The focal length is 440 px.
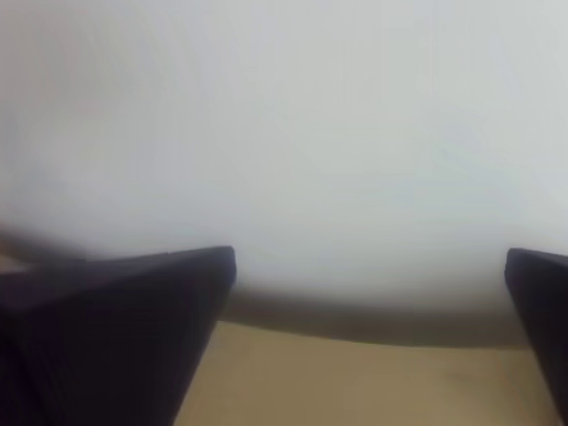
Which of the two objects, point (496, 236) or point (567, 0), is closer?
point (567, 0)

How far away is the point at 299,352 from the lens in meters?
0.495

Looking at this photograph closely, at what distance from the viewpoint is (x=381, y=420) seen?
408 millimetres

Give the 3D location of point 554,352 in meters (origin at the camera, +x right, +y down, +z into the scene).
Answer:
(0.055, 0.032, 0.077)

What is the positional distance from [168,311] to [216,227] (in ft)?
1.785

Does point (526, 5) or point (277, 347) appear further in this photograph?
point (277, 347)

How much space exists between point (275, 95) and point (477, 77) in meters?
0.217

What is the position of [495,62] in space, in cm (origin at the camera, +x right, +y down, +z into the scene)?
(20.4, -14.5, 37.4)

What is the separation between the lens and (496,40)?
1.183 ft

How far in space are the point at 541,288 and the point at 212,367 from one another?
1.513 ft

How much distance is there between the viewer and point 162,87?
51.1cm

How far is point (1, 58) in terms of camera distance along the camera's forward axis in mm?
575

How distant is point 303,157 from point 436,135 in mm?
155

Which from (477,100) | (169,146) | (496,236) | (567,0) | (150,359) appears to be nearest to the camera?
(150,359)

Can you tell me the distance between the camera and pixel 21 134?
65.5 centimetres

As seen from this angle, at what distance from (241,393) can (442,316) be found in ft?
1.049

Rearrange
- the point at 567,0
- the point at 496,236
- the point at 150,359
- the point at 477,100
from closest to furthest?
the point at 150,359 → the point at 567,0 → the point at 477,100 → the point at 496,236

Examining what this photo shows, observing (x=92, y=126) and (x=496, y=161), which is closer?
(x=496, y=161)

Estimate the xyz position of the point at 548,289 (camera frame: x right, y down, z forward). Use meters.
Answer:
(0.055, 0.018, 0.081)

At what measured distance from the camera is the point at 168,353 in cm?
8.4

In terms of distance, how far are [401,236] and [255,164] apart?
0.202m

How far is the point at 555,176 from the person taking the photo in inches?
16.78

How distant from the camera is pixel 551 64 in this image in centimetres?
35.5
